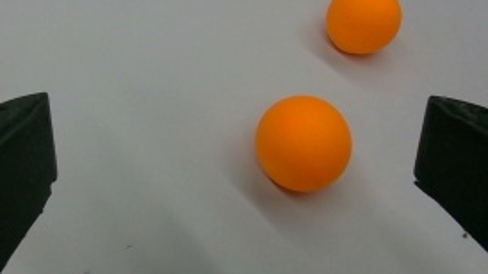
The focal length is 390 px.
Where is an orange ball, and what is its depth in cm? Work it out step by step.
Pixel: (303, 141)
Endpoints: (304, 96), (304, 191)
Apparent span = 191 - 96 = 95 px
Real span ≈ 3.8 cm
Distance from the camera = focal length × real span / apparent span = 390 × 3.8 / 95 = 15.6 cm
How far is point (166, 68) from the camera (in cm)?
20.6
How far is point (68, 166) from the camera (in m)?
0.167
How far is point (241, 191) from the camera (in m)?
0.170
